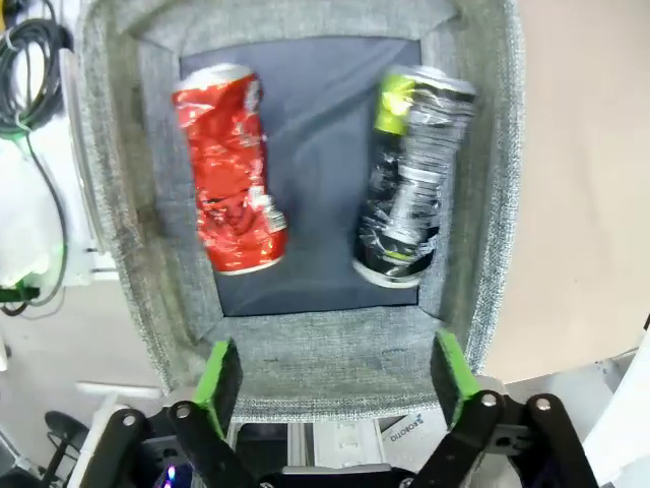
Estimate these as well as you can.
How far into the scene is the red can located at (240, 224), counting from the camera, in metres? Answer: 0.204 m
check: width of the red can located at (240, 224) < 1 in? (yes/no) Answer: no
